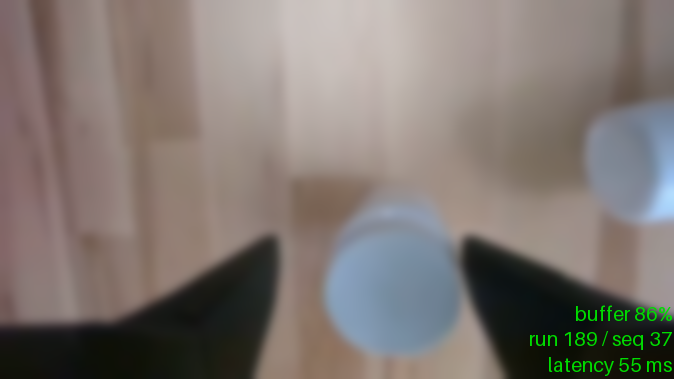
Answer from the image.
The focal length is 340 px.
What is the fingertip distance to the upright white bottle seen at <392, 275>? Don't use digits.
Two centimetres
